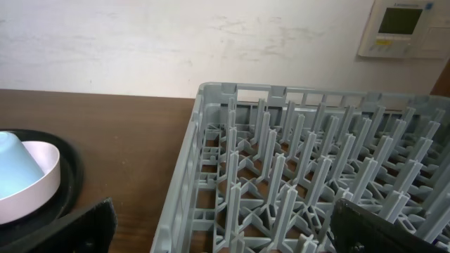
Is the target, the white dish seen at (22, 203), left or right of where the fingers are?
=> With respect to the fingers, the white dish seen at (22, 203) is located on the left.
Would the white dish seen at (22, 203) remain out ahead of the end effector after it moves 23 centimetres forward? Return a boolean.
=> False
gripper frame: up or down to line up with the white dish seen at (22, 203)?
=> For pointing at the white dish seen at (22, 203), the required vertical shift in the gripper frame is down.
